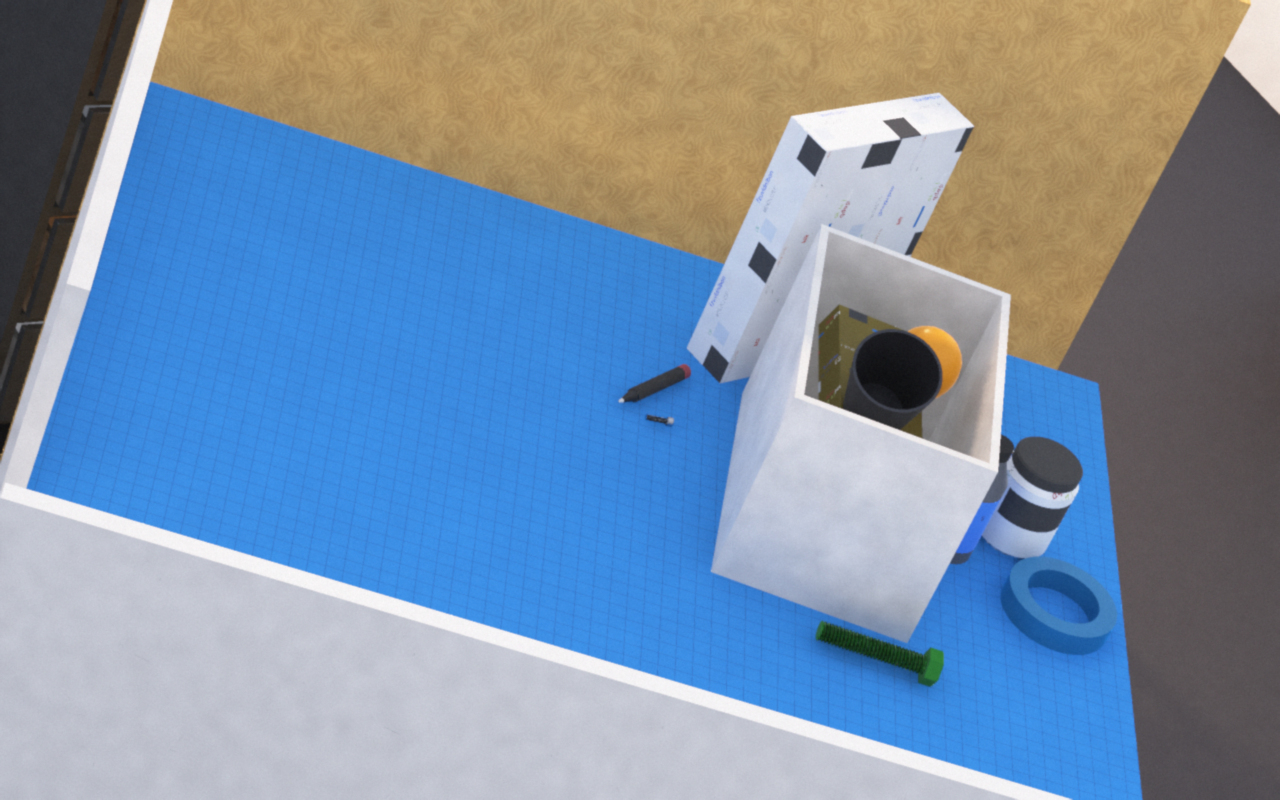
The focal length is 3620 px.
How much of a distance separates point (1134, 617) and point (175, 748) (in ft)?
7.37

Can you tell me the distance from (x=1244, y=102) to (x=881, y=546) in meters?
3.20

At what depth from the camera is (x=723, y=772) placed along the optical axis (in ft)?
10.19

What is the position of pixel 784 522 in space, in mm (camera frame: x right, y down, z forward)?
(135, 114, 3377)

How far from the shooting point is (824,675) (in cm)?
335.9

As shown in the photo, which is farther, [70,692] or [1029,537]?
[1029,537]

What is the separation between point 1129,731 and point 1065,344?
74.7cm

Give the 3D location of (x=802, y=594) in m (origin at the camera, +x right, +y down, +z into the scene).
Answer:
(0.154, 0.184, 3.423)

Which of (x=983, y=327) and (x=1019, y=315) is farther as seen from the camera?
(x=1019, y=315)

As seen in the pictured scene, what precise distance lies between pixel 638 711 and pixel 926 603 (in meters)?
0.44

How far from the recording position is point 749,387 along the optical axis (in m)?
3.63

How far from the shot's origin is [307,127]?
3.96 meters

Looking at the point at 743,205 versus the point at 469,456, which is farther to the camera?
the point at 743,205

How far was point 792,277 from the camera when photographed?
3.61 metres

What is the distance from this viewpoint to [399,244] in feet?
12.01

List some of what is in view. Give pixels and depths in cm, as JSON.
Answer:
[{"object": "jar", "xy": [1034, 497], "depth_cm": 355.5}, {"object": "bolt", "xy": [885, 652], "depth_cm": 338.4}]

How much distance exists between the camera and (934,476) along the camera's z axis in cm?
332.6

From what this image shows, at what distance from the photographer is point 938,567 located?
3.38m
